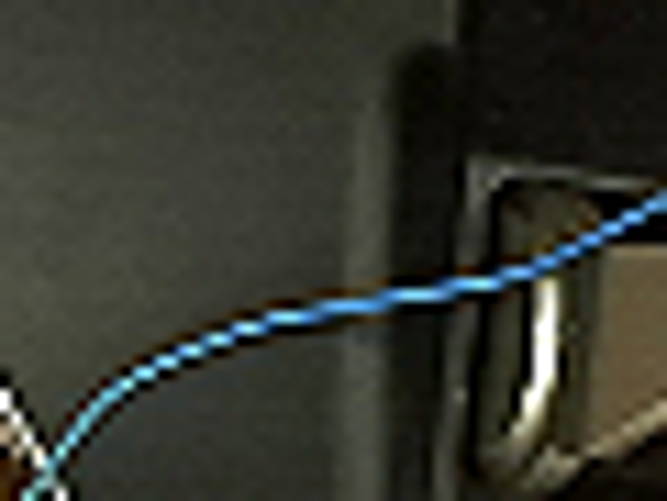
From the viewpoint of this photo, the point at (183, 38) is 415 millimeters away.
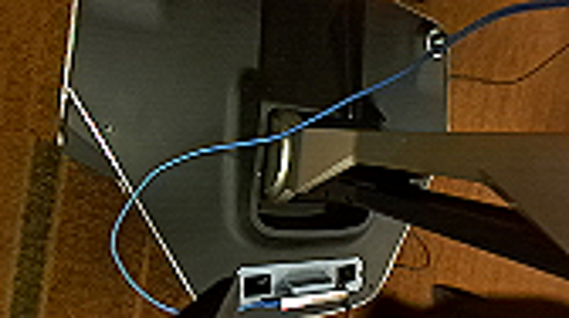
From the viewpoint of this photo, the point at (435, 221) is 225 millimeters away.
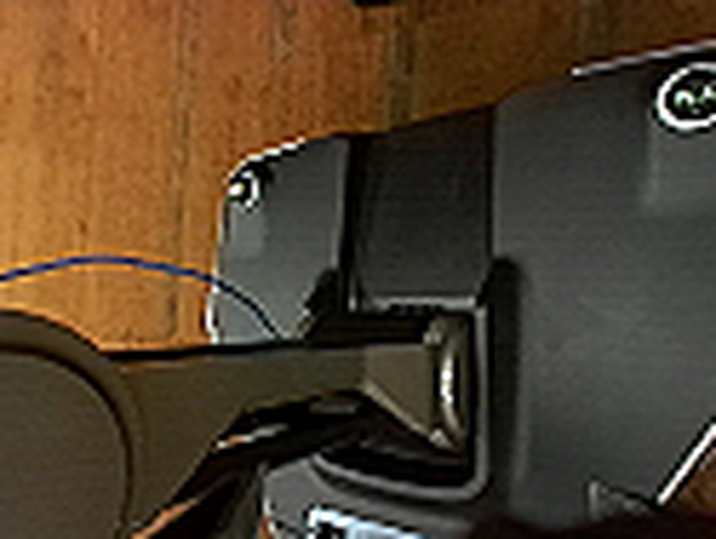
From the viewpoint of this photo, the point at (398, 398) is 418 millimeters away.
